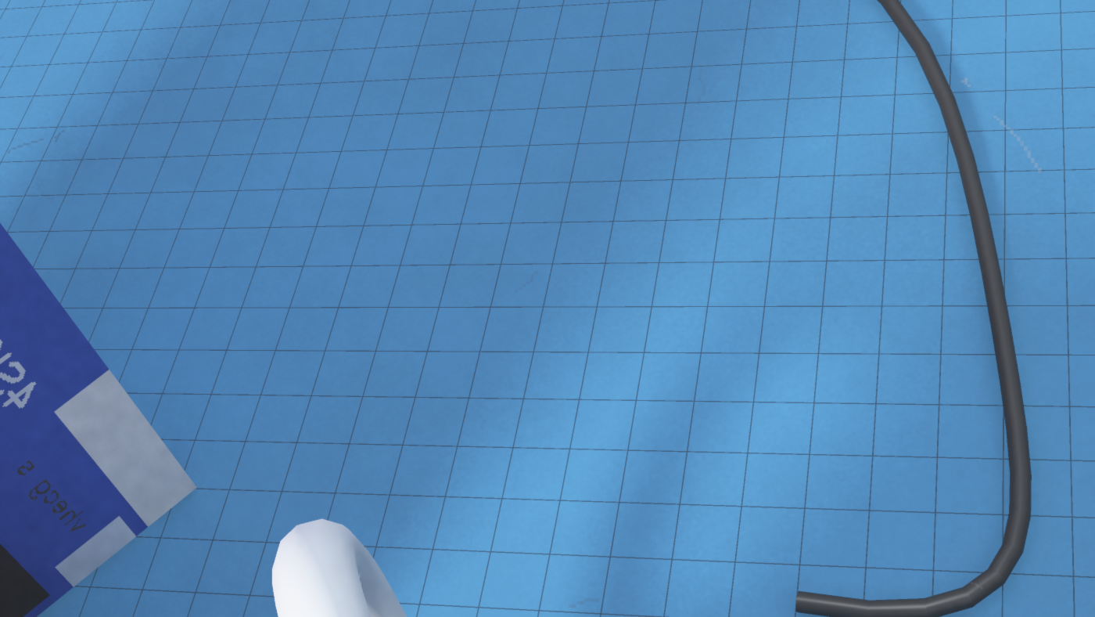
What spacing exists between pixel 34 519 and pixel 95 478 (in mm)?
11

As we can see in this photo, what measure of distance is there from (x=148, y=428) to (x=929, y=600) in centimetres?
12.5

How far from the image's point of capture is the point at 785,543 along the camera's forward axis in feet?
0.802

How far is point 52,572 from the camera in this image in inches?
10.39

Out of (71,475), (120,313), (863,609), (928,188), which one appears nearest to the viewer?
(863,609)

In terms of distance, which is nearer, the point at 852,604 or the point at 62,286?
the point at 852,604

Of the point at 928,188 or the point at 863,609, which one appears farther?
the point at 928,188

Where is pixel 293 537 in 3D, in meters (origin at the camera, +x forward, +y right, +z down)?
(0.187, -0.029, 0.026)

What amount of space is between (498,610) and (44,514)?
0.074 meters

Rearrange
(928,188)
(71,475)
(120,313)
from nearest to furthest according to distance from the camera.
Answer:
(71,475) → (928,188) → (120,313)

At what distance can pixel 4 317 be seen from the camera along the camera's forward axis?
0.231 m

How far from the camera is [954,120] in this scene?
0.285m

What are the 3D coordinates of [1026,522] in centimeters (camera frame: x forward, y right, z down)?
(23.5, 7.0, 3.1)

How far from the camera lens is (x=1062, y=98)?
0.286 metres

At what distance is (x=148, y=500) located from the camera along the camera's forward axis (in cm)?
27.0

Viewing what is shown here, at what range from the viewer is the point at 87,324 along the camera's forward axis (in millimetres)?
307

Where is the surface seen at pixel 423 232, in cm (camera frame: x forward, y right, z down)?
(30.1, -2.3, -1.4)

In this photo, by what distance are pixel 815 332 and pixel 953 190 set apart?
0.037 meters

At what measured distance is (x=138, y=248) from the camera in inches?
12.45

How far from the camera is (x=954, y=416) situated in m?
0.251
